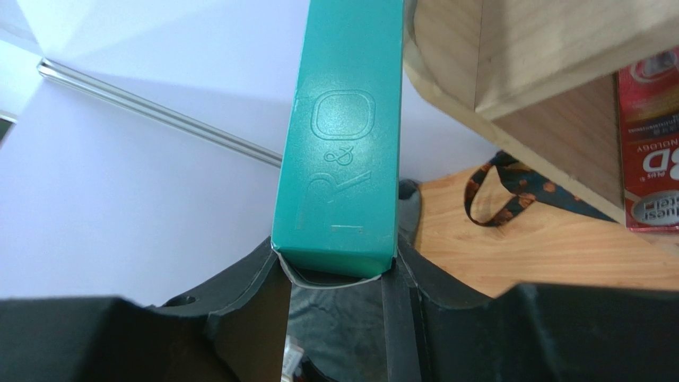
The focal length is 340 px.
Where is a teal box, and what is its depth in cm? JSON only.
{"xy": [333, 235], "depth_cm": 10.2}
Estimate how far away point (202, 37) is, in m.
0.582
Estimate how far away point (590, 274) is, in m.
0.499
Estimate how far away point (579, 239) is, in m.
0.530
